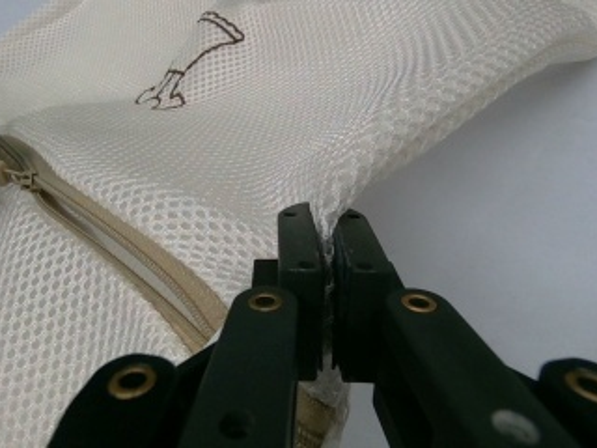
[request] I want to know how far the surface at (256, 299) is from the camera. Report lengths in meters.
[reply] 0.073m
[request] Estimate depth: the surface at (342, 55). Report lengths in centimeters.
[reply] 20.9cm
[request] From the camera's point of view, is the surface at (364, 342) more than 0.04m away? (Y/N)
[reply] Y
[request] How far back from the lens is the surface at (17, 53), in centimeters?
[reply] 28.4cm
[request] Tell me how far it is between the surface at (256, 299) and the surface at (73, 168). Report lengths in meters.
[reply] 0.134m
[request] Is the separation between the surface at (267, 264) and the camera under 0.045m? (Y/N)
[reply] N
